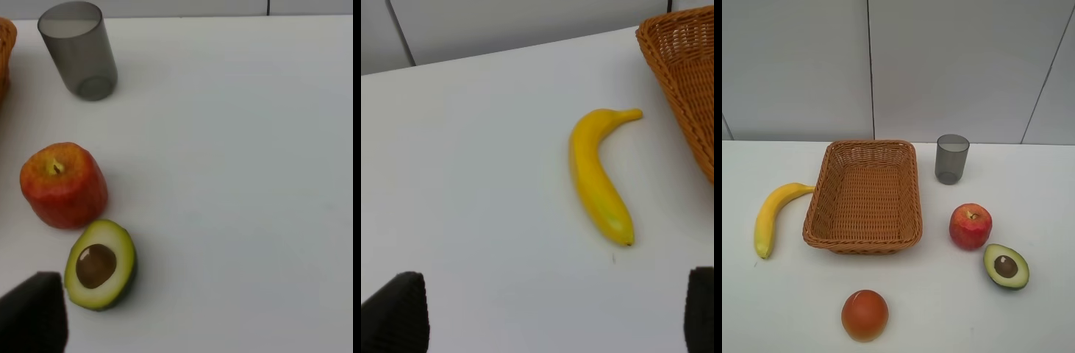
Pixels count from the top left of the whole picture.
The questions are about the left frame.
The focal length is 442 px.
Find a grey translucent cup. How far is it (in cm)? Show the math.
Location: (80, 58)
Endpoints: (55, 63), (107, 38)
Apparent size = √((107 - 55)² + (63 - 38)²) = 58 px
Actual size ≈ 6.7 cm
Distance from the camera = focal length × actual size / apparent size = 442 × 6.7 / 58 = 51.1 cm
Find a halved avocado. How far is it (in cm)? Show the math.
Location: (100, 265)
Endpoints: (82, 307), (120, 225)
Apparent size = √((120 - 82)² + (307 - 225)²) = 90 px
Actual size ≈ 7.6 cm
Distance from the camera = focal length × actual size / apparent size = 442 × 7.6 / 90 = 37.3 cm
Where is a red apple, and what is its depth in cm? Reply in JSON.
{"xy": [63, 184], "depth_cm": 39.4}
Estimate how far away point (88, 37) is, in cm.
48.6
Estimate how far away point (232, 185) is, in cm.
47.5
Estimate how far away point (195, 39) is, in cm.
64.2
